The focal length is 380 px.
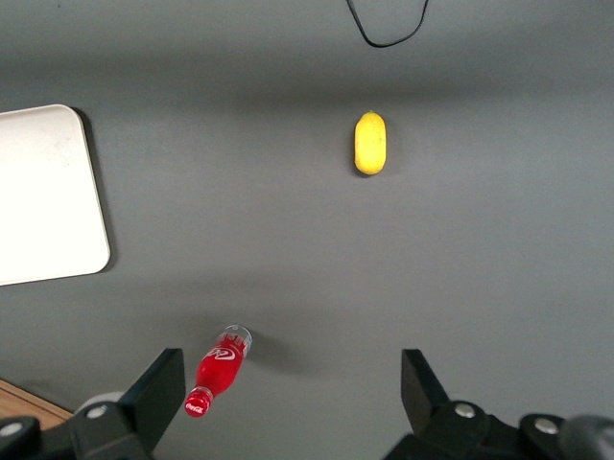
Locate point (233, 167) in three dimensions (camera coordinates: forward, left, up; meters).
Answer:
(0.575, 0.120, 0.091)

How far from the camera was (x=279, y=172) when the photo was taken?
574 mm

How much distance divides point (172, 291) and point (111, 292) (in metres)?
0.097

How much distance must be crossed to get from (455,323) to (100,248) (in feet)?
1.863

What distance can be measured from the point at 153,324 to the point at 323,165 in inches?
14.74

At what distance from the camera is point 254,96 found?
0.558 meters

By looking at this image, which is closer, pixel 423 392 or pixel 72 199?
pixel 423 392

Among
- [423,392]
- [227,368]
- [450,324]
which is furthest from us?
[450,324]

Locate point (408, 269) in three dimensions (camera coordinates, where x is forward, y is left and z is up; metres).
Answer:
(0.591, -0.148, -0.066)

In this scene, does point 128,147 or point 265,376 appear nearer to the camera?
point 128,147

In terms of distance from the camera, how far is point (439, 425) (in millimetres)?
97

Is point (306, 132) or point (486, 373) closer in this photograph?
point (306, 132)

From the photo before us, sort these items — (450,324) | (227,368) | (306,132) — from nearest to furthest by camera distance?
(227,368) < (306,132) < (450,324)

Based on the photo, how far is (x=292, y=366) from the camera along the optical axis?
618 millimetres

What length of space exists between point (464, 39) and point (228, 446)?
733 mm

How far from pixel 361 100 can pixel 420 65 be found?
9.5 cm

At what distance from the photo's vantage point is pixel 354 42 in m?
0.543

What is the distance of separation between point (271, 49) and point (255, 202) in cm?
22.2

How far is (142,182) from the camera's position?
22.96 inches

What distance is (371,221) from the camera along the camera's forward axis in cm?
58.1

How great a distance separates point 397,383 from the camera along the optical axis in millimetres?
626

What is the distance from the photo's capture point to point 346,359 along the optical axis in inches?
24.20

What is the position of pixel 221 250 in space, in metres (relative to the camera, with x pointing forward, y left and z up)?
(0.594, 0.143, -0.037)
